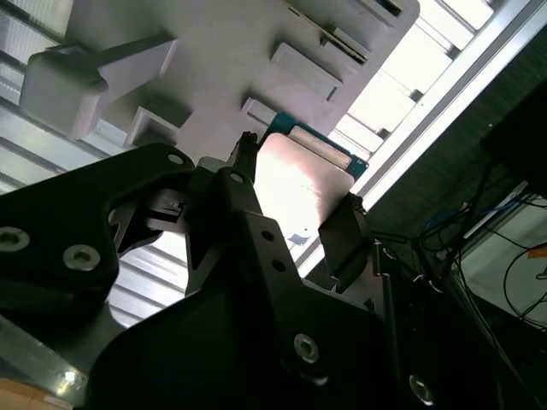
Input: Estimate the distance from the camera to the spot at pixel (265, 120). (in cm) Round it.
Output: 27cm
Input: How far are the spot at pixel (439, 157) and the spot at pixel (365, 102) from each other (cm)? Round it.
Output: 104cm
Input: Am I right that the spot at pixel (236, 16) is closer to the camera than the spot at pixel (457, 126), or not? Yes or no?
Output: yes
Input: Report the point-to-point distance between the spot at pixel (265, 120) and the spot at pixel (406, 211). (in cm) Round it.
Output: 116cm
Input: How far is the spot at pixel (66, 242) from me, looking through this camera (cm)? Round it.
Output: 6cm
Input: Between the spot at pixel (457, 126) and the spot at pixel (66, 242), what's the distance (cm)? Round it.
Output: 127cm
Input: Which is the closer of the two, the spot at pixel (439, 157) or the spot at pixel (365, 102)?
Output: the spot at pixel (365, 102)
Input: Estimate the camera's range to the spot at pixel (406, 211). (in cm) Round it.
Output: 131cm
